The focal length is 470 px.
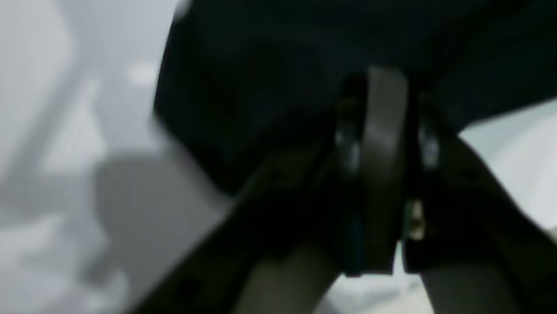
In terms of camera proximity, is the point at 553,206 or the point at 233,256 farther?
the point at 553,206

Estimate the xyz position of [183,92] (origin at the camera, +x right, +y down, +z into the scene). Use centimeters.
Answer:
(-3.6, -2.6, 20.0)

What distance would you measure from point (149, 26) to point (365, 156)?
13.0 centimetres

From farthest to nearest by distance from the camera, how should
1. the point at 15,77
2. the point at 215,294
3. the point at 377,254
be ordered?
1. the point at 15,77
2. the point at 377,254
3. the point at 215,294

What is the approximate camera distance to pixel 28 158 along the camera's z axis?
202mm

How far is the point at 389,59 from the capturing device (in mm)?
213

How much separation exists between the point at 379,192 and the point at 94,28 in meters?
0.143

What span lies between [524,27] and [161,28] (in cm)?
17.0

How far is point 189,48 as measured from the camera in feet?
0.643

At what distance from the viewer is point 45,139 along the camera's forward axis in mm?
201

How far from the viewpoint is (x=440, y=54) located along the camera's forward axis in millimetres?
215

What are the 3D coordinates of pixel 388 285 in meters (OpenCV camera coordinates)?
(0.054, 0.063, 0.227)

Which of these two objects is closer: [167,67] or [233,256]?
[233,256]

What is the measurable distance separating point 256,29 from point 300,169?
0.118m

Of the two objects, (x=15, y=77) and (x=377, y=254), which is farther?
(x=15, y=77)

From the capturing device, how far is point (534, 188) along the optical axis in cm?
23.4

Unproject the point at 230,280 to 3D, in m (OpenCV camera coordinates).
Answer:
(-0.006, 0.017, 0.069)

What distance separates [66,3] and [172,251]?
0.105 metres

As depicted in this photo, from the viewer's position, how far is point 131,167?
0.206 meters

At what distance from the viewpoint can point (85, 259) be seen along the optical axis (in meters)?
0.211

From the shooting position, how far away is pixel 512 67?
220 millimetres

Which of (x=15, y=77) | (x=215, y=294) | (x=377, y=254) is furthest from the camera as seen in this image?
(x=15, y=77)

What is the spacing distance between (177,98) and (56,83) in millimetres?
43
